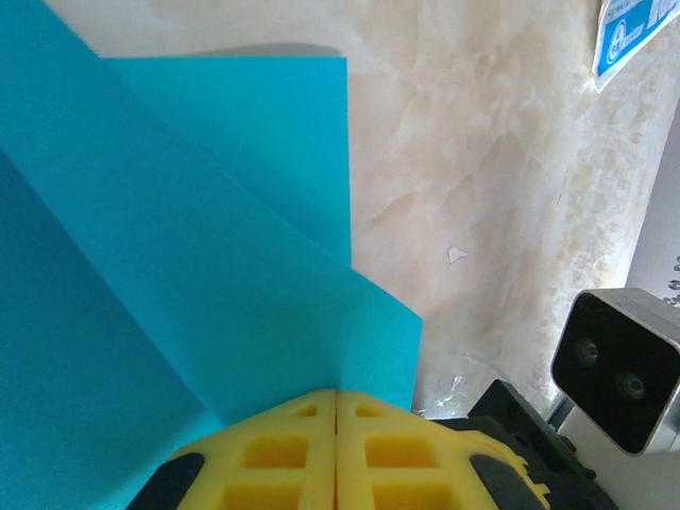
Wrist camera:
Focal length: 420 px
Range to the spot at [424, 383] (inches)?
Approx. 6.9 inches
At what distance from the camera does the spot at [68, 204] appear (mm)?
Approx. 62 millimeters
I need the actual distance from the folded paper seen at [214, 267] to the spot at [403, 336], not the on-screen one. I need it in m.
Approx. 0.062 meters
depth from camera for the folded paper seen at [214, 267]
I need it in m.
Approx. 0.078 meters
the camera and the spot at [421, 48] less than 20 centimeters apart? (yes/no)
Yes
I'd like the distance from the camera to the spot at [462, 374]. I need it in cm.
Approx. 20.3 centimeters
